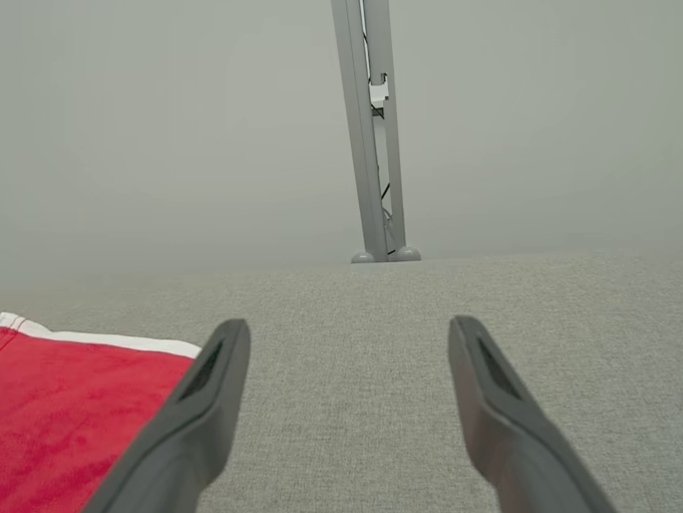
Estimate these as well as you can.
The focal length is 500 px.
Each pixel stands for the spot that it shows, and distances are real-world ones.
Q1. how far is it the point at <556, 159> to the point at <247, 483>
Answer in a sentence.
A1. The distance of the point at <556, 159> from the point at <247, 483> is about 62.5 centimeters.

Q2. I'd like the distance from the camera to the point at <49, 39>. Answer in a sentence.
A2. The point at <49, 39> has a depth from the camera of 71.8 centimeters.

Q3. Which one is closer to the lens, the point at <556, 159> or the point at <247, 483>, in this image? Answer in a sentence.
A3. Of the point at <556, 159> and the point at <247, 483>, the shallower in depth is the point at <247, 483>.

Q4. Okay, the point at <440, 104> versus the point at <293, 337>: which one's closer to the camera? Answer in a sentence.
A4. Out of the point at <440, 104> and the point at <293, 337>, closest to the camera is the point at <293, 337>.

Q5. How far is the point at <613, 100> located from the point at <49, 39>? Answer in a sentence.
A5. A string stretched from the point at <613, 100> to the point at <49, 39> would measure 78.1 centimeters.

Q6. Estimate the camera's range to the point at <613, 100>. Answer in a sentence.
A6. From where the picture was taken, the point at <613, 100> is about 65.9 centimeters away.

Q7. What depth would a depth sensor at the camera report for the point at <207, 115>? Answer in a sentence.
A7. From the viewpoint of this photo, the point at <207, 115> is 73.9 centimeters away.

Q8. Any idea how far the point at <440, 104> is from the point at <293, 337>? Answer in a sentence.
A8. The point at <293, 337> lies at a distance from the point at <440, 104> of about 45.3 centimeters.

